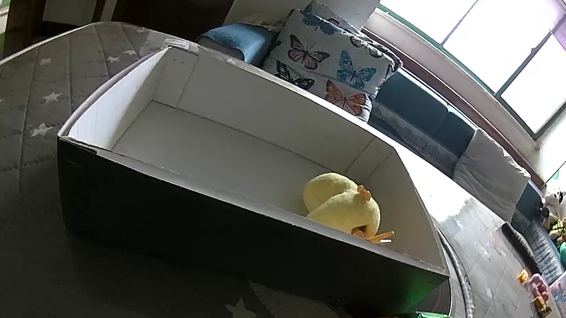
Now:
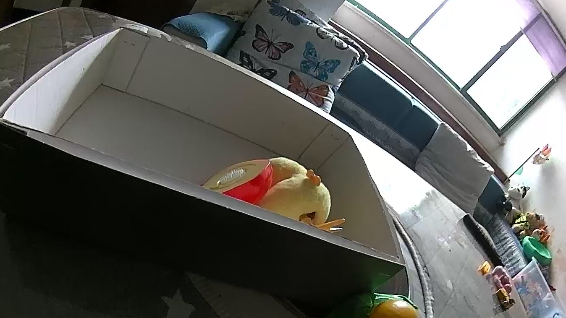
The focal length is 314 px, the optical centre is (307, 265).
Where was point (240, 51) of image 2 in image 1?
[276, 61]
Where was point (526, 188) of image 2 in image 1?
[562, 193]
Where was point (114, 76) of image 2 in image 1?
[165, 92]
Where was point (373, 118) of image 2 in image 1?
[410, 125]
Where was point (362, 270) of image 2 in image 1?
[411, 280]
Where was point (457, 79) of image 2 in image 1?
[491, 83]
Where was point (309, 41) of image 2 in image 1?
[344, 50]
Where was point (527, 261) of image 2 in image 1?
[564, 268]
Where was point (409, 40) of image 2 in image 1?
[441, 46]
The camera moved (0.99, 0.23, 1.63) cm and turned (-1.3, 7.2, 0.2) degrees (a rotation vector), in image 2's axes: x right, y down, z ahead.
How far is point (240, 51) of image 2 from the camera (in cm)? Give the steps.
In image 1: (276, 61)
Lens distortion: too large to triangulate
Depth ≈ 121.4 cm
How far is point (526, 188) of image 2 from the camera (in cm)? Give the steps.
In image 1: (562, 193)
Lens distortion: too large to triangulate
Depth ≈ 208.2 cm
